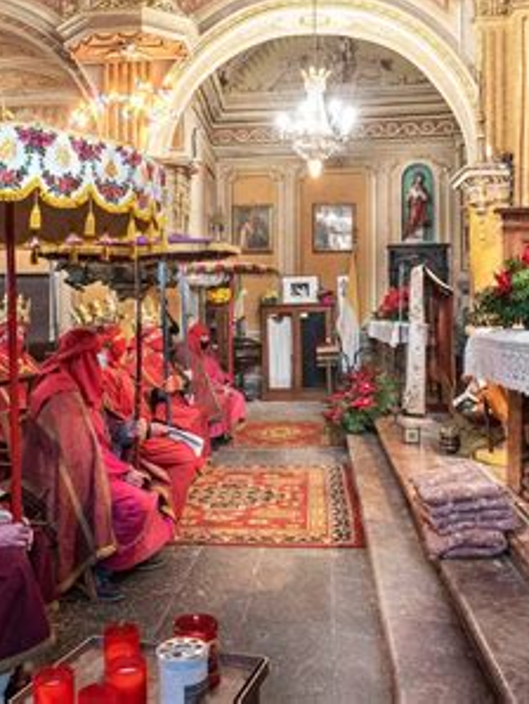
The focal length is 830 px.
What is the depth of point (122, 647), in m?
2.301
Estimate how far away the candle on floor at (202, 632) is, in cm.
235.5
